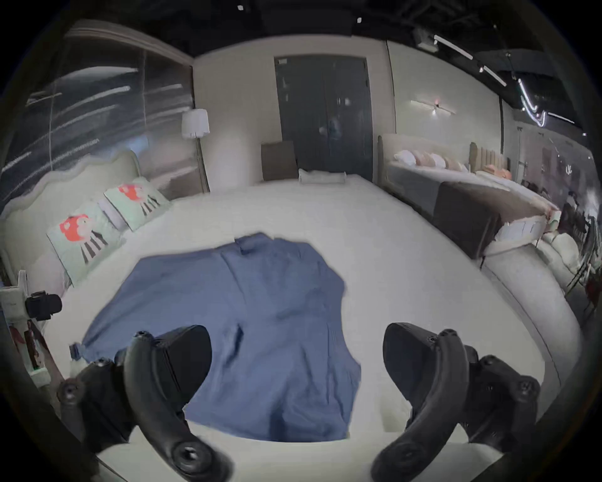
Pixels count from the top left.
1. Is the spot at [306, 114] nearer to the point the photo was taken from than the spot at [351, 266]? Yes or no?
No
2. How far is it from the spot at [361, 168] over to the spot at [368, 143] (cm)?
I'd say 45.9 centimeters.
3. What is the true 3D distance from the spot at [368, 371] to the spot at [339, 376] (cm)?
Estimated: 4.1 centimeters.
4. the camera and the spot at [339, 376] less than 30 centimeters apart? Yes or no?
Yes
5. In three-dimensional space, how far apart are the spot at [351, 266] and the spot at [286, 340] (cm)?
Around 21.6 centimeters.
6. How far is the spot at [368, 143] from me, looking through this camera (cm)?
The spot at [368, 143] sits about 251.0 centimeters away.
